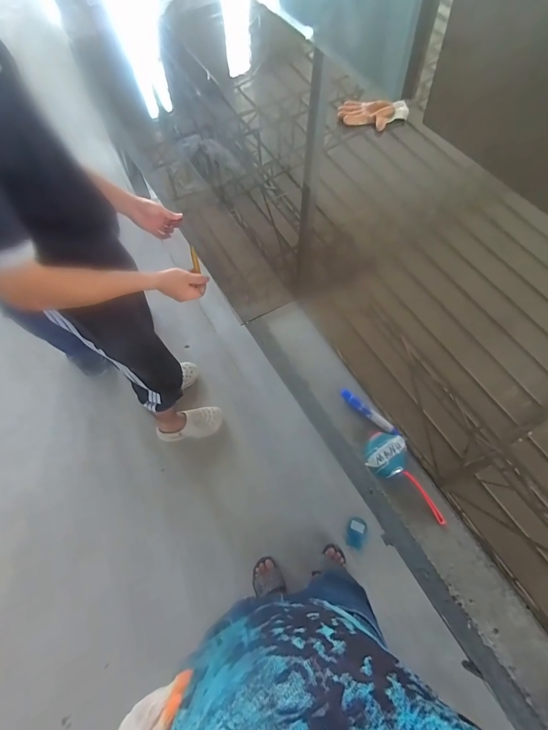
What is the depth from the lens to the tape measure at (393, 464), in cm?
64.1
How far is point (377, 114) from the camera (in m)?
1.116
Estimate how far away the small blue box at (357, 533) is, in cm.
134.6
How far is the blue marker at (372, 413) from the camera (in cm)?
70.6
